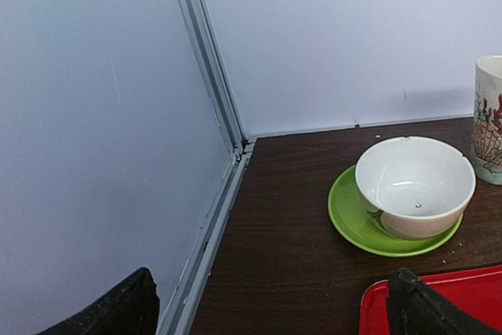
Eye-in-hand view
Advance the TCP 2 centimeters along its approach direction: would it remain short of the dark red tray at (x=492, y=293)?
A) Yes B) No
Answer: A) Yes
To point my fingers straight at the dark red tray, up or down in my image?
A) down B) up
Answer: A) down
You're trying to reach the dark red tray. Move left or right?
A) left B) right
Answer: B) right
